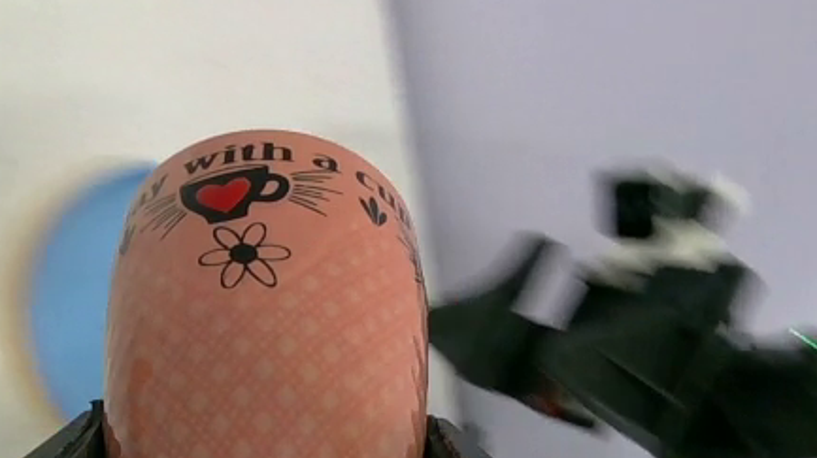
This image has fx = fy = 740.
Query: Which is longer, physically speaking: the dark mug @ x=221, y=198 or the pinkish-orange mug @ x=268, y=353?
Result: the pinkish-orange mug
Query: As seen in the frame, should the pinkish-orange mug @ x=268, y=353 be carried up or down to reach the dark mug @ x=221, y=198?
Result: up
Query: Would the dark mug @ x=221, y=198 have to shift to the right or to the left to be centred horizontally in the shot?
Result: right
